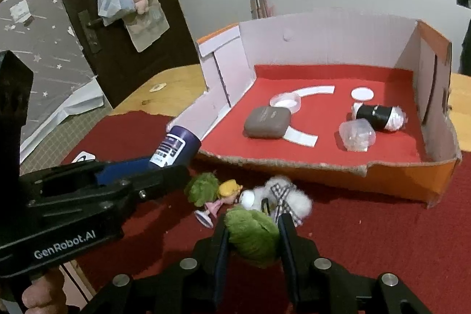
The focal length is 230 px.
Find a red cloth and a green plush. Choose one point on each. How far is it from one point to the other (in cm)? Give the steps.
Red cloth: pixel (320, 115), depth ≈ 26.4 cm
Green plush: pixel (254, 232), depth ≈ 10.0 cm
Offset across the image ≈ 12.2 cm
Depth offset = 26.4 − 10.0 = 16.4 cm
Straight-line distance = √(offset across the image² + depth offset²) = √(12.2² + 16.4²) = 20.4 cm
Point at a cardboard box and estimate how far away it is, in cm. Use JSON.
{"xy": [334, 50], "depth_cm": 28.3}
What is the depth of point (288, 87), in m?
0.329
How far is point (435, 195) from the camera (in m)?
0.135
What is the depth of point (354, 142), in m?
0.202
